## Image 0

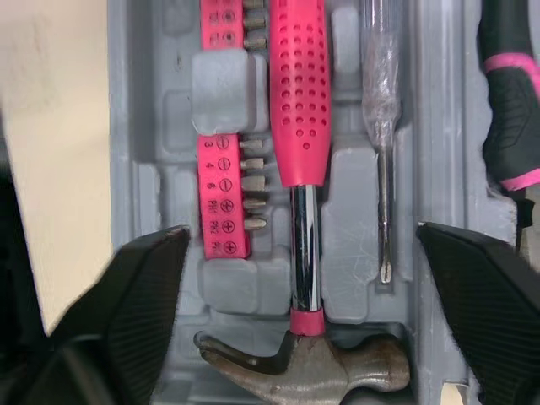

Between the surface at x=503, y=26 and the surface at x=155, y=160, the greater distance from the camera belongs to the surface at x=155, y=160.
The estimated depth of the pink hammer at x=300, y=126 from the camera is 116 millimetres.
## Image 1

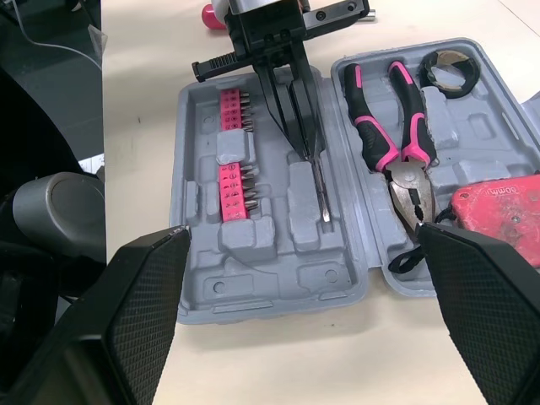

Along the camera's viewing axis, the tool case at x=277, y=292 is 203 millimetres out.
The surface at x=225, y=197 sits 224 millimetres from the camera.
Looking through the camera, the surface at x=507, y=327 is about 63 millimetres away.
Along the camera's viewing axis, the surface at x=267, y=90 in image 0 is 124 millimetres out.
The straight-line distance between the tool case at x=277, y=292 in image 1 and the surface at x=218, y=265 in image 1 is 41 millimetres.
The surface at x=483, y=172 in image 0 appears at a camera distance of 110 millimetres.
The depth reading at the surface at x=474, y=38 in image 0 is 109 millimetres.
